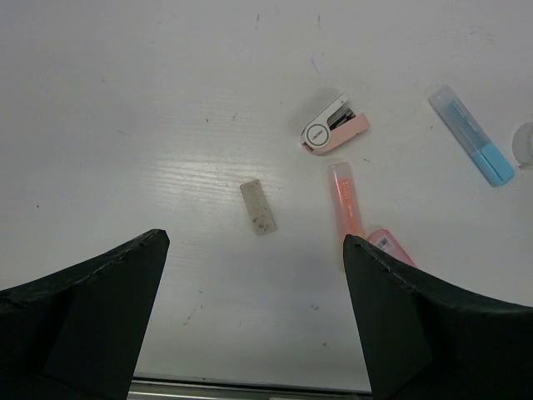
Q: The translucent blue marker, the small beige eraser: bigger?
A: the translucent blue marker
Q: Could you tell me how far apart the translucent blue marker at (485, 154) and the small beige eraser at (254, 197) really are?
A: 9 inches
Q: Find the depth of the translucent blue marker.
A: 13 inches
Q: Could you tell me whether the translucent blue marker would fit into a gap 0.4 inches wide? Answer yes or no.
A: no
